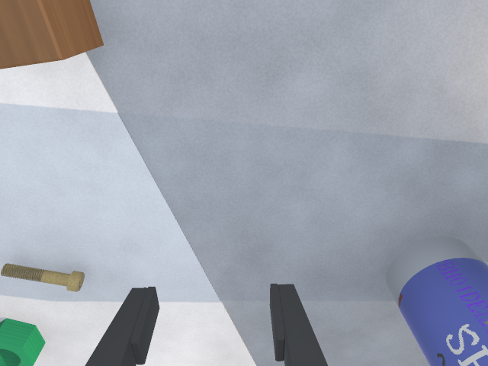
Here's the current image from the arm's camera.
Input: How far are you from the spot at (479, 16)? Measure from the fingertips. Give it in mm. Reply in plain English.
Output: Measured from the fingertips, the spot at (479, 16) is 130 mm away.
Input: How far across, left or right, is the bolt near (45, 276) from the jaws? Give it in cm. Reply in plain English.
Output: Compared with the fingertips, the bolt near (45, 276) sits off to the side by 8.3 cm left.
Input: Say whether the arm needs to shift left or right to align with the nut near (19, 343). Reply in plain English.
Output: Measured against the claw, the nut near (19, 343) lies left.
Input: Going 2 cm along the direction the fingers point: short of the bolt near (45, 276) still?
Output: Yep
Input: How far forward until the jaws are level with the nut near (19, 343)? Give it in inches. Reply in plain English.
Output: Along where the gripper points, the separation between its tips and the nut near (19, 343) is 1.5 in.
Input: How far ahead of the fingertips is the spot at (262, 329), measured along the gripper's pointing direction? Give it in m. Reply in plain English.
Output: Along the gripper's pointing direction, the spot at (262, 329) lies ahead of the fingertips by 0.053 m.
